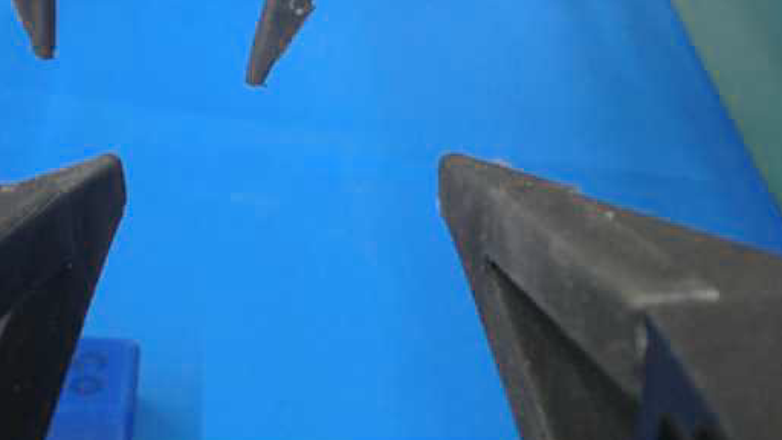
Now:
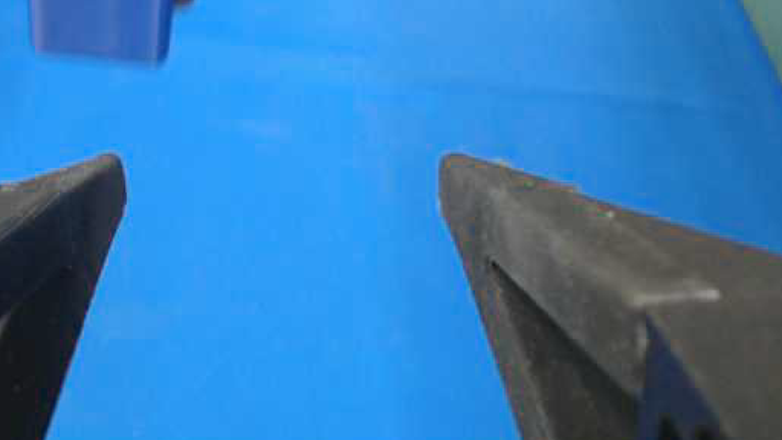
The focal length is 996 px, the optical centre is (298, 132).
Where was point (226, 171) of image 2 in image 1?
[219, 242]
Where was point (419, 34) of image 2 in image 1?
[402, 110]
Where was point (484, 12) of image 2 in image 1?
[465, 89]
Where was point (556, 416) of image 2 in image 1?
on the gripper
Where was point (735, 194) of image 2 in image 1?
hidden
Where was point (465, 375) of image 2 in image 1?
[450, 437]
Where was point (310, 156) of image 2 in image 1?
[300, 227]
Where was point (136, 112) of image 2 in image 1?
[133, 186]
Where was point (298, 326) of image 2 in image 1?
[289, 391]
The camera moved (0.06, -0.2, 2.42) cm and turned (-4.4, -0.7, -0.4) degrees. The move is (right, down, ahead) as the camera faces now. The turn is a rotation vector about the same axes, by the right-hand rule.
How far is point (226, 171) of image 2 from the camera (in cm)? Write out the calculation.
Match in image 1: (219, 242)
Lens distortion: small
Corrected for the turn = (219, 242) rotated by (4.4, 0.7, 0.4) degrees = (231, 165)
Disparity in y = 165 - 171 = -6 px, too small to triangulate
Depth by eye ≈ 49.7 cm
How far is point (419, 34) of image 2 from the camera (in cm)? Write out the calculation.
Match in image 1: (402, 110)
Lens distortion: small
Corrected for the turn = (402, 110) rotated by (4.4, 0.7, 0.4) degrees = (415, 34)
Disparity in x = 415 - 419 = -4 px, too small to triangulate
Depth by eye ≈ 60.0 cm
